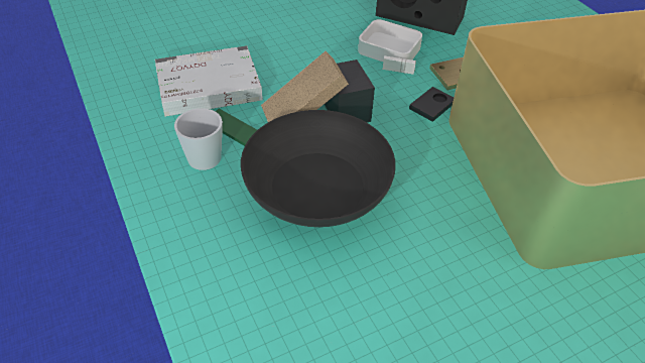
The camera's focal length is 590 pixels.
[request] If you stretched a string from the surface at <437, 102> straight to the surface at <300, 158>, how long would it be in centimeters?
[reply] 23.7
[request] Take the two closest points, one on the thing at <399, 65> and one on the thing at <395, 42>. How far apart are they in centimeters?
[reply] 0.7
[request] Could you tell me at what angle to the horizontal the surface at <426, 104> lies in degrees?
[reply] 0
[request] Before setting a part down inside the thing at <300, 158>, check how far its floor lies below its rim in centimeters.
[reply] 4.6
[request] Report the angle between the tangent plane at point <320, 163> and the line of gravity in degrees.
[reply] 90
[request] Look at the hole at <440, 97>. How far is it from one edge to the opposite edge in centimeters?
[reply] 2.2
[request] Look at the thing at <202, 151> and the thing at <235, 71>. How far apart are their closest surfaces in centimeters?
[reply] 7.5
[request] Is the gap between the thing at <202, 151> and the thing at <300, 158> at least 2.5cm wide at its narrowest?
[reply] Yes.
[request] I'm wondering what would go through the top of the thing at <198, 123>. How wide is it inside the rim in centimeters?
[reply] 5.5
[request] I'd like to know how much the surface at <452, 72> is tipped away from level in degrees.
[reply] 0
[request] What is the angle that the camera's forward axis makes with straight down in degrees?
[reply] 43
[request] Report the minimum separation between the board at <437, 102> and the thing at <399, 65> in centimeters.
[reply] 4.8
